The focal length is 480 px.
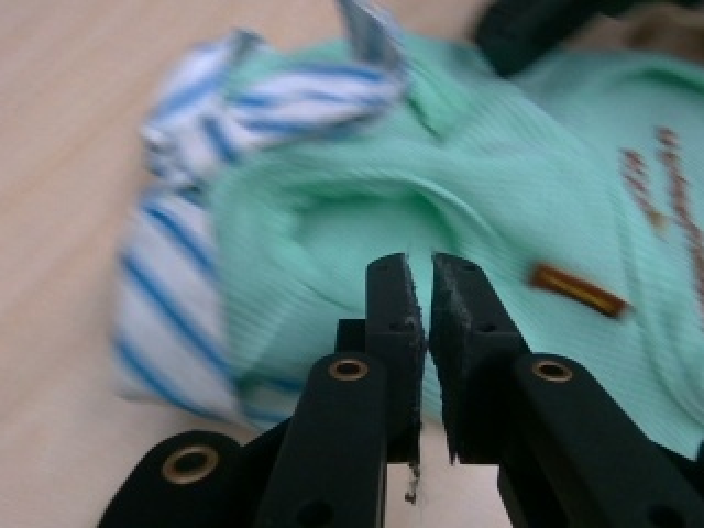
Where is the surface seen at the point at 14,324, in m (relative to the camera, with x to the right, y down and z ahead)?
(-0.101, 0.018, 0.147)

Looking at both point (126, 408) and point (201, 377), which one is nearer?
point (201, 377)

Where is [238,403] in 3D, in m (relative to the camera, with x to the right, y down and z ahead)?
(-0.025, 0.031, 0.109)

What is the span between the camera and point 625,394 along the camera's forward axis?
0.13 metres

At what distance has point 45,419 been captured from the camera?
0.451 ft

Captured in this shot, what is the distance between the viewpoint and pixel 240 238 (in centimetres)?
12.2

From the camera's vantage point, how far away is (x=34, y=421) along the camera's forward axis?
13.7 cm

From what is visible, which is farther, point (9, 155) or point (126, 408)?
point (9, 155)

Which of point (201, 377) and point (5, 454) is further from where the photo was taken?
point (5, 454)

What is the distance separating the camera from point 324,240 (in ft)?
0.45

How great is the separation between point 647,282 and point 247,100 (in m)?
0.13

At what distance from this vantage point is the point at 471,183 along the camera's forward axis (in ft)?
0.44

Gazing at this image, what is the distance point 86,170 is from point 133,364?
0.09 meters

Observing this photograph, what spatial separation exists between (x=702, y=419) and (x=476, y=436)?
9.5cm

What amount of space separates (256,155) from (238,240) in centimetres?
2.3

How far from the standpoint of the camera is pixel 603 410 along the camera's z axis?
59 mm

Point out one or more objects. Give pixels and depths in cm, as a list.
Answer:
- green cloth (526, 207): 13.3 cm

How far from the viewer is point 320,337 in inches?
4.72
